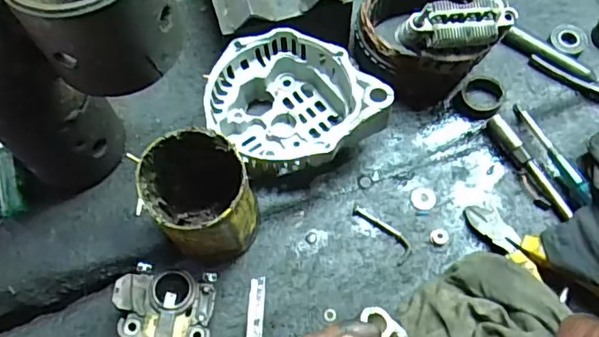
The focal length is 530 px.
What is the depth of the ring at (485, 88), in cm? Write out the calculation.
Edge pixels: (465, 107), (502, 86)
Real size ≈ 3.9 cm
Size in the image = √((502 − 465)² + (107 − 86)²) = 43 px
Distance = focal length × real size / size in the image = 530 × 3.9 / 43 = 48.1 cm
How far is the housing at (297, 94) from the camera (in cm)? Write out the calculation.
Edge pixels: (202, 99), (394, 99)
Real size ≈ 16.7 cm
Size in the image = 394 − 202 = 192 px
Distance = focal length × real size / size in the image = 530 × 16.7 / 192 = 46.1 cm
